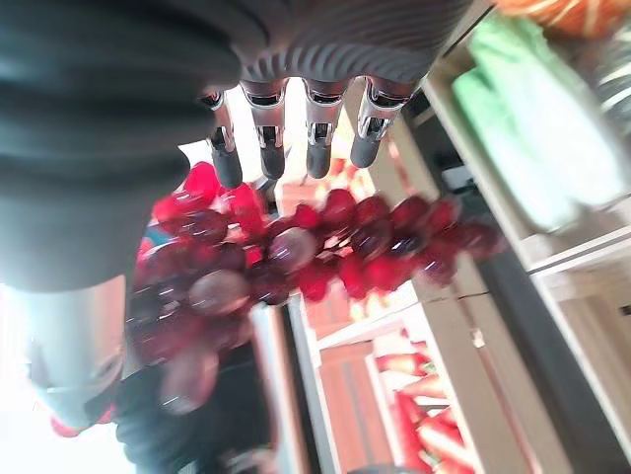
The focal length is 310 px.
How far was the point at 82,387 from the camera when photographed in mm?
78

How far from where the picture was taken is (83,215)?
5.3cm

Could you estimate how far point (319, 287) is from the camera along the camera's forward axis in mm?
159

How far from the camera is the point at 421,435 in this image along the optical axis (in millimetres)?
497

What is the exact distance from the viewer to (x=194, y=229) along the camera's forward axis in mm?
157

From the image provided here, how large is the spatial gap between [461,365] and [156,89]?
0.394 meters

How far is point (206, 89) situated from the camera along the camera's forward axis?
57mm

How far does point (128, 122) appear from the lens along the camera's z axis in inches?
1.92

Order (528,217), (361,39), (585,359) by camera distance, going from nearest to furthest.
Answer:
(361,39), (585,359), (528,217)

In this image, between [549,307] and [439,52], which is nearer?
[439,52]

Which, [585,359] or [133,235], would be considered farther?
[585,359]

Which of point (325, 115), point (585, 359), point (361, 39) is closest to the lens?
point (361, 39)

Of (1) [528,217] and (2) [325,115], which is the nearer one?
(2) [325,115]

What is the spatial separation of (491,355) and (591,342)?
125mm

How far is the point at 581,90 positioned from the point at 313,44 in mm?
483

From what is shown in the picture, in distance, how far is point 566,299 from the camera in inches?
15.07

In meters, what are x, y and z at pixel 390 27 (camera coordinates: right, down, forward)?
(0.020, -0.050, 0.071)

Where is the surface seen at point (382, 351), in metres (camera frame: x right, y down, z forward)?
(0.176, 0.214, 0.680)

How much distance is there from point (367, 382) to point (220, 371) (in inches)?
23.29

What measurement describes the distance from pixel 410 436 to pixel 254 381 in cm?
44.9

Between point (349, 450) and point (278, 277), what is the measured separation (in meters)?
0.603

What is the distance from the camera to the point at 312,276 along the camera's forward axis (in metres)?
0.156

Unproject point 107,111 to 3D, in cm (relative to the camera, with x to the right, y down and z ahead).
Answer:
(-2.8, -2.1, 4.6)
